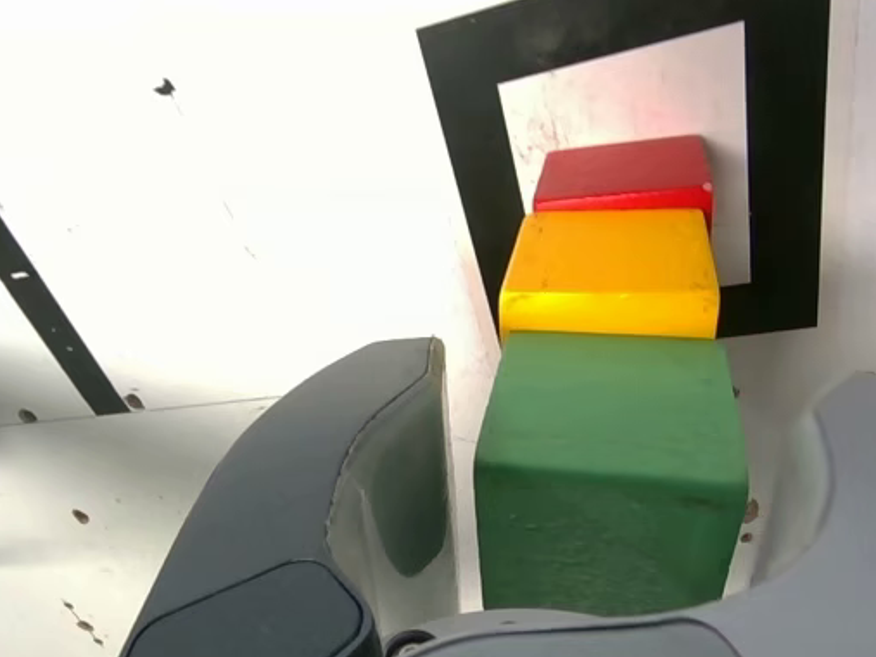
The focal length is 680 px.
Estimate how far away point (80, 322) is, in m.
0.268
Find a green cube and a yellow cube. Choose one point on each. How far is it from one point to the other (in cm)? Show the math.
Green cube: pixel (610, 467), depth ≈ 10.2 cm
Yellow cube: pixel (591, 272), depth ≈ 13.3 cm
Difference in the image plane ≈ 3.6 cm
Depth difference = 13.3 − 10.2 = 3.1 cm
Total distance = √(difference in the image plane² + depth difference²) = √(3.6² + 3.1²) = 4.8 cm
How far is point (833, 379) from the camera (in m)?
0.211
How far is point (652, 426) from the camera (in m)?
0.108
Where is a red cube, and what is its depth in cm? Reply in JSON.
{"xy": [660, 173], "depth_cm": 15.9}
